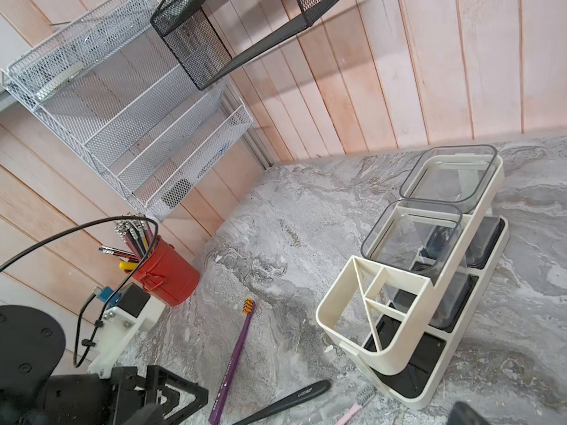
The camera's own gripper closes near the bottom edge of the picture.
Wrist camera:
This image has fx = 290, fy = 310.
[request] depth of the toothbrush at (218, 407)
[cm]
[reply] 41.1
[request] Which way is the toothbrush at (218, 407) from the gripper, left or right?
[reply] left
